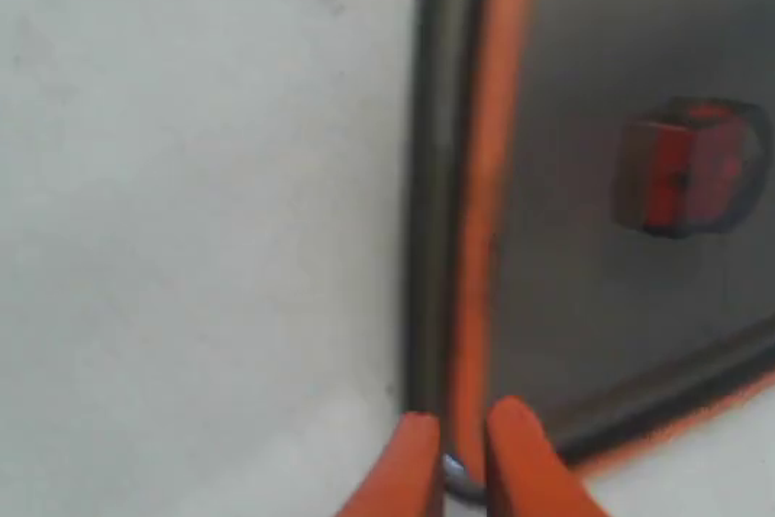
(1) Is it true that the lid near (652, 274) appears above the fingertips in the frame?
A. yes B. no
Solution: A
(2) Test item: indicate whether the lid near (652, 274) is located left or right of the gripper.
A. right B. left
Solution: A
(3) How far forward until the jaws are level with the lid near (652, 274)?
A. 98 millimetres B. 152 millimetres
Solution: A
